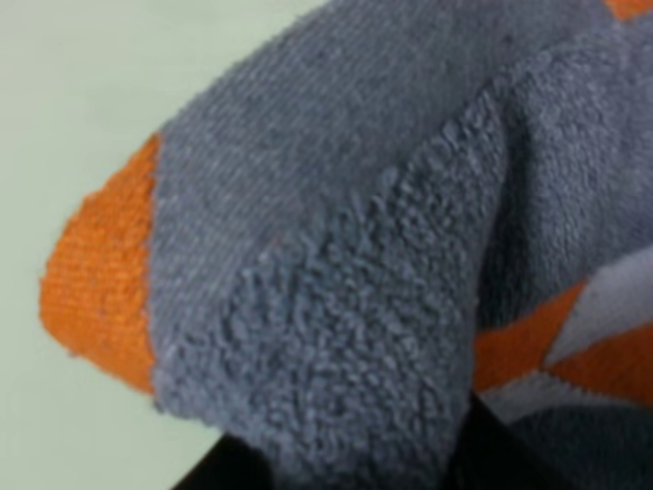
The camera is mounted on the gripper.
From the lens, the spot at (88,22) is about 20 centimetres away.
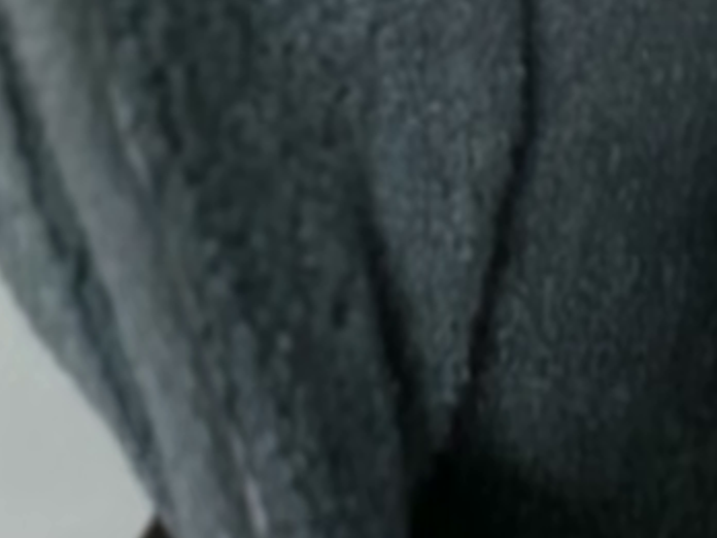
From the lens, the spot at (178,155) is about 10 centimetres away.
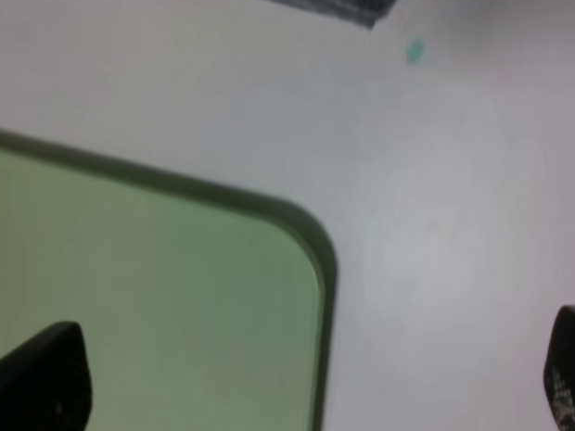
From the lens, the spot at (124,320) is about 35 centimetres away.
